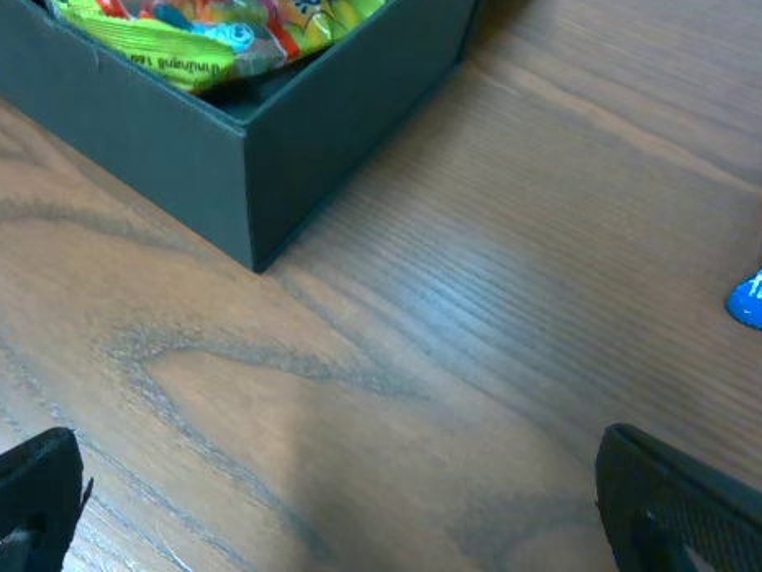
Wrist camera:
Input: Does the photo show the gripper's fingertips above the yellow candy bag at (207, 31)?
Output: no
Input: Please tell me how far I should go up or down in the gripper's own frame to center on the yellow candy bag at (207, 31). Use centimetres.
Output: up: 7.2 centimetres
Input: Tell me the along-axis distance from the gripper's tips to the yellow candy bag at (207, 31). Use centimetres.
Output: 21.1 centimetres
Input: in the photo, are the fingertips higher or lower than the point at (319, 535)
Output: higher
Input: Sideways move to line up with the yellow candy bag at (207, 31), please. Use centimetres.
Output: left: 6.2 centimetres
